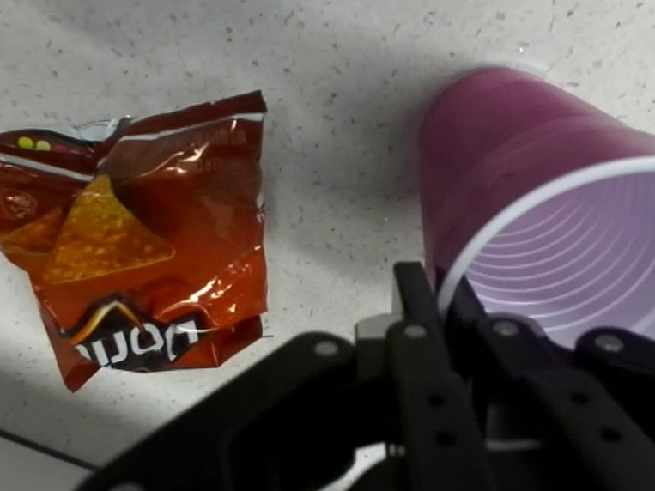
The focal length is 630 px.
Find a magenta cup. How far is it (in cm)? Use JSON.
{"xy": [599, 232], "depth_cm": 20.5}
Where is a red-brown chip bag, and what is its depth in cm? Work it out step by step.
Location: (122, 202)
Edge pixels: (17, 265), (262, 226)
Span in pixels = √((262 - 17)² + (265 - 226)²) = 248 px
Real span ≈ 9.2 cm
Depth = focal length · real span / span in pixels = 630 · 9.2 / 248 = 23.4 cm
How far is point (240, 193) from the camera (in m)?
0.23
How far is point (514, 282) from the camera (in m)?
0.22
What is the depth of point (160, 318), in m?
0.25
